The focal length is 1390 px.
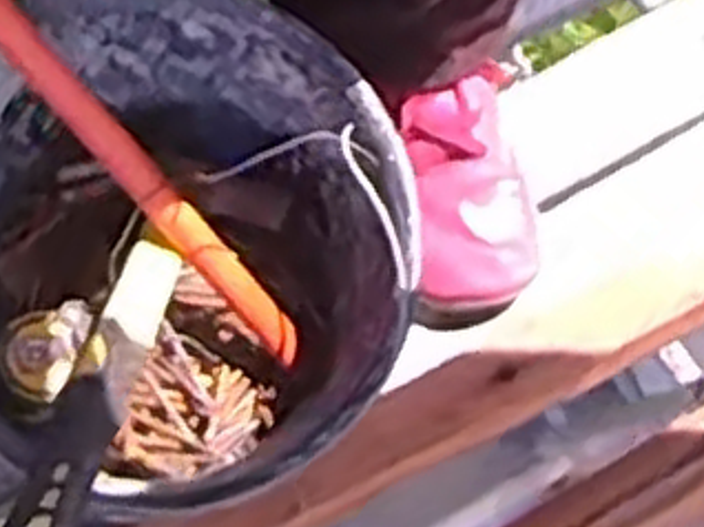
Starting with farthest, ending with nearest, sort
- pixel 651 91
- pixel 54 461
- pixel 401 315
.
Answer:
pixel 651 91 > pixel 401 315 > pixel 54 461

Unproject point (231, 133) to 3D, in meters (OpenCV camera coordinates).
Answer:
(-0.069, -0.074, 0.800)

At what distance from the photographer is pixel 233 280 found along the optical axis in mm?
767

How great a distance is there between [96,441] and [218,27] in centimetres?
23.0

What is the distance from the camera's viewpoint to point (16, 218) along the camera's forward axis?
819mm

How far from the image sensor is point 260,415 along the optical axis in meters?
0.808

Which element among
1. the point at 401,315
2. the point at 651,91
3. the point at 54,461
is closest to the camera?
the point at 54,461

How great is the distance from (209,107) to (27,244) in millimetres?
128

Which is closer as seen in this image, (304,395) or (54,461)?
(54,461)

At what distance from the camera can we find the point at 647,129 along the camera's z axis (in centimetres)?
89.5

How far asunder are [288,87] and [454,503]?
29.8cm

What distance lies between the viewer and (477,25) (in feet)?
2.573

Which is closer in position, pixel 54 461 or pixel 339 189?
pixel 54 461

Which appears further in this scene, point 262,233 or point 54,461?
point 262,233

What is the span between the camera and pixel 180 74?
2.547ft

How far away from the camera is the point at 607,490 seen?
785 millimetres

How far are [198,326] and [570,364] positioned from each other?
0.218 meters

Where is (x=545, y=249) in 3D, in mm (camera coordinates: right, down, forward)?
(118, -9, 838)

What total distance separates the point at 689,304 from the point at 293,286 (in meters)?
0.233

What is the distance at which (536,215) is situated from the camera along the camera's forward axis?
2.793ft

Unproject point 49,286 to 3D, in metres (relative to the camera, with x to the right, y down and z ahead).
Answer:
(-0.170, 0.013, 0.796)

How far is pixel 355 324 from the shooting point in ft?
2.490

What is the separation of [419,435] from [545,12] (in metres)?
0.320
